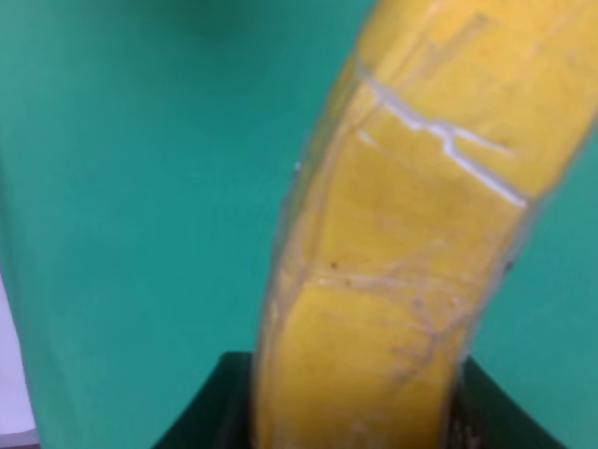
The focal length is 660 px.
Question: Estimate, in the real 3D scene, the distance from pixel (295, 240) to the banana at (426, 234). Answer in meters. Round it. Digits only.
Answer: 0.02

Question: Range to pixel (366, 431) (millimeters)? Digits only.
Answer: 99

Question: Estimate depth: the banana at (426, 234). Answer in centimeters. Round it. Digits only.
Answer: 9

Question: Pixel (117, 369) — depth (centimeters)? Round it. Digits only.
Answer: 28

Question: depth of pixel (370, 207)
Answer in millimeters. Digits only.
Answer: 86

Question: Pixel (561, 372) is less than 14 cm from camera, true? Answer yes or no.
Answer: no

